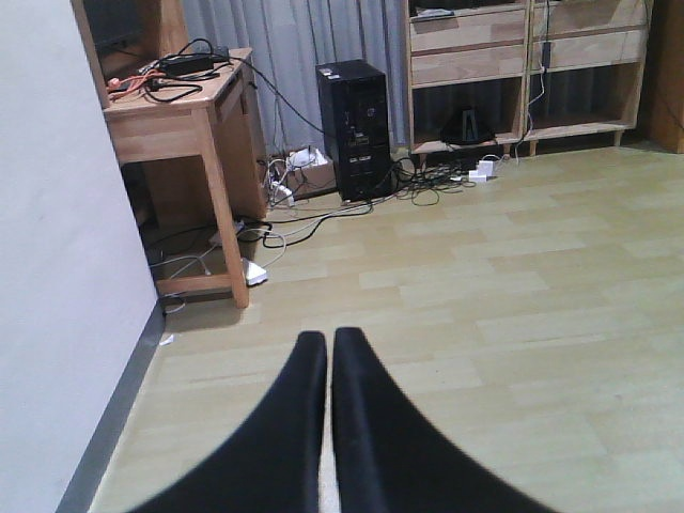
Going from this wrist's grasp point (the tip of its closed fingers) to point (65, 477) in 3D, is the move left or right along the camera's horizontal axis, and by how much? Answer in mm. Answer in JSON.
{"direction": "left", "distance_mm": 545}

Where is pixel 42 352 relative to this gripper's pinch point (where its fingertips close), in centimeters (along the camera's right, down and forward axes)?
(-58.2, 20.9, 95.9)

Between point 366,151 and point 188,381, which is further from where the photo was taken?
point 366,151

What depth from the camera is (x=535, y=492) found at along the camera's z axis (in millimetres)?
1091

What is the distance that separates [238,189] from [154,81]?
2.592ft

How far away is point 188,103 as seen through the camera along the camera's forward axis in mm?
1531

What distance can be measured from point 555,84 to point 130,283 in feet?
8.465

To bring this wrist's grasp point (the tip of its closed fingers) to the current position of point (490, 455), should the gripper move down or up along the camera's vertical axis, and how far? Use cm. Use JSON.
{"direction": "down", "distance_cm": 46.2}

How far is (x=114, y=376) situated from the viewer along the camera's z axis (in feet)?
4.521

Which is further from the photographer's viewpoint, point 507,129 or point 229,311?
point 507,129

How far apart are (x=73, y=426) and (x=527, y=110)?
2480 millimetres

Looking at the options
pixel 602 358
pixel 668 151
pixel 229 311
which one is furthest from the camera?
pixel 668 151

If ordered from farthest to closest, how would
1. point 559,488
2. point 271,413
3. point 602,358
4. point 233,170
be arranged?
1. point 233,170
2. point 602,358
3. point 559,488
4. point 271,413

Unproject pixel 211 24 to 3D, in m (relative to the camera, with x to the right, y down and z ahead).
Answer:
(-0.653, -1.153, 2.923)

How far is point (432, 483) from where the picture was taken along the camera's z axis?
0.207 ft

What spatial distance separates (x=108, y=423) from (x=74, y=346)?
0.240 m

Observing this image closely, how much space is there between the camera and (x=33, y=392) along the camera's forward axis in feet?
3.393

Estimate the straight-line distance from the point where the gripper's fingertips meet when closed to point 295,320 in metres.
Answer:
1.645

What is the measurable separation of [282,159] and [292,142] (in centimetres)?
47.8

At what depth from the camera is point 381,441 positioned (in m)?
0.074

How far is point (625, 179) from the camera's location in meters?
2.486

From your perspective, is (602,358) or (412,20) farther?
(412,20)

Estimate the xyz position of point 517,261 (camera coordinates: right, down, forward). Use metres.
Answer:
(0.681, 0.100, 1.927)

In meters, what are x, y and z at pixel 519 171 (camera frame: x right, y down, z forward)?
(0.970, -0.318, 2.715)

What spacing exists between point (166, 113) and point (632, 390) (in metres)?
1.440

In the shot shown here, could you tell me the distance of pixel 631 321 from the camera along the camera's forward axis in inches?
61.14

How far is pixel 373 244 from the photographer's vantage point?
216.9 cm
